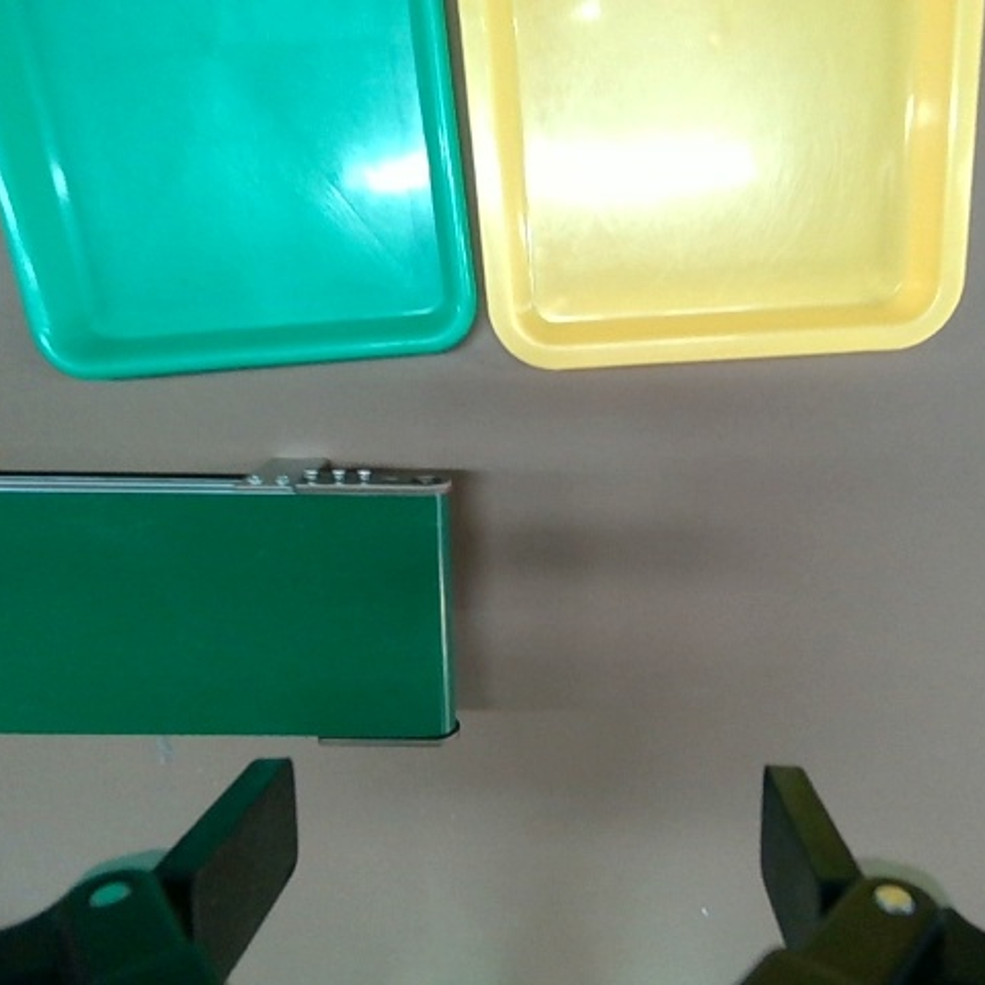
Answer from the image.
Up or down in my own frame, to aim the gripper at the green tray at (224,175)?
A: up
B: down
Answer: A: up
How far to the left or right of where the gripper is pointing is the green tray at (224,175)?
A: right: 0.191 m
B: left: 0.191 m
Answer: B: left: 0.191 m
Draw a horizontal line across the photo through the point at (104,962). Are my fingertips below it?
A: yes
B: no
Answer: B: no
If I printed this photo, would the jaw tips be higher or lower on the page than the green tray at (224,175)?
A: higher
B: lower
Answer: B: lower
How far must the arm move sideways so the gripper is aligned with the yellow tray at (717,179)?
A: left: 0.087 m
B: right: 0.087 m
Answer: B: right: 0.087 m
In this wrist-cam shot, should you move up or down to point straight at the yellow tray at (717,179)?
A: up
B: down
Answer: A: up
